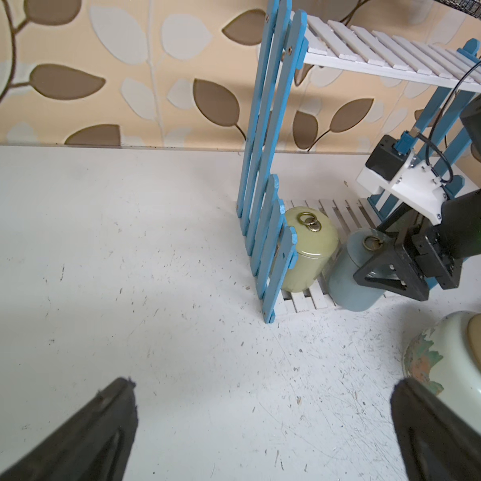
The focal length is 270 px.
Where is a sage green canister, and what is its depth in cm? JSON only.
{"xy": [316, 233], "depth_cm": 33.0}
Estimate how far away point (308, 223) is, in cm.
33.1
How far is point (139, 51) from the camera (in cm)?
44.5
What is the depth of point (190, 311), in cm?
35.1
